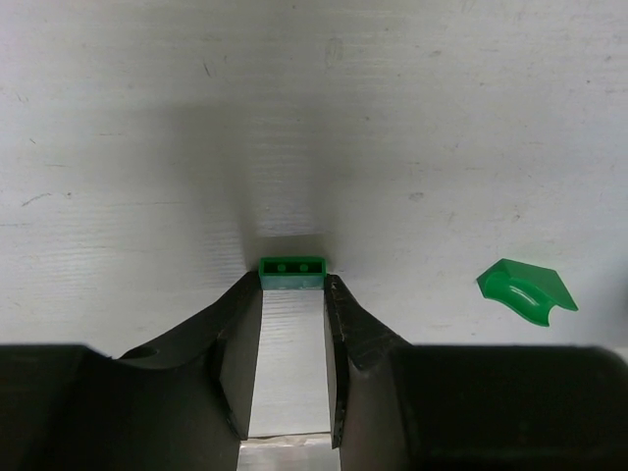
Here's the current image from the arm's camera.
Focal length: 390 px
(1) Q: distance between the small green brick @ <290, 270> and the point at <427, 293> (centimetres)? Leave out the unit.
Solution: 7
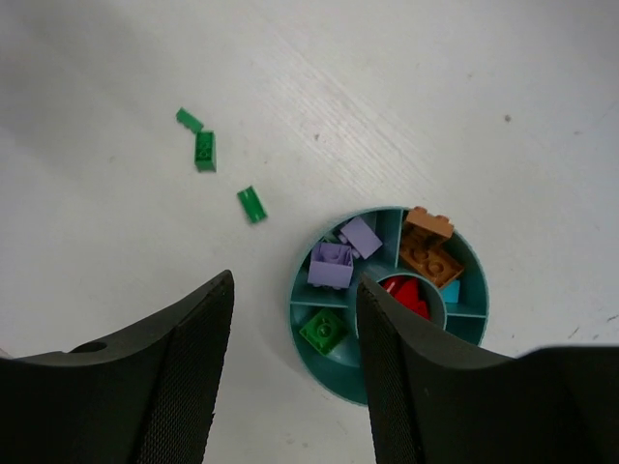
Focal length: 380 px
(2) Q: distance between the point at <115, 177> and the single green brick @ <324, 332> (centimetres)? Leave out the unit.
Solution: 23
